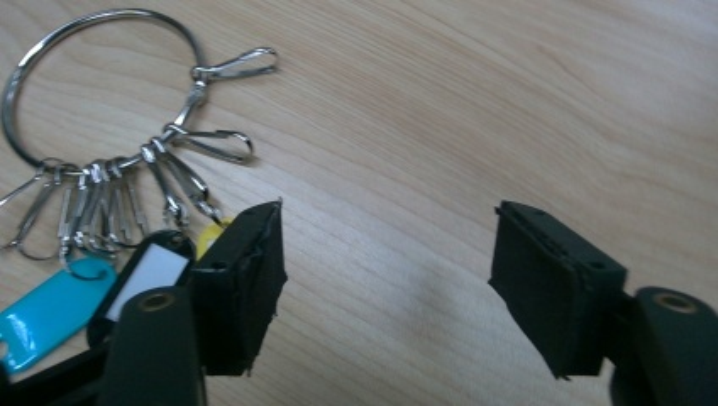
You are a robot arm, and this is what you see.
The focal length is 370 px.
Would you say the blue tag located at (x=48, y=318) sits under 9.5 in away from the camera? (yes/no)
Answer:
yes
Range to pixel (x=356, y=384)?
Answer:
That's 13 cm.
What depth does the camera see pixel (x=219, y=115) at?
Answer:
I'd estimate 16 cm.
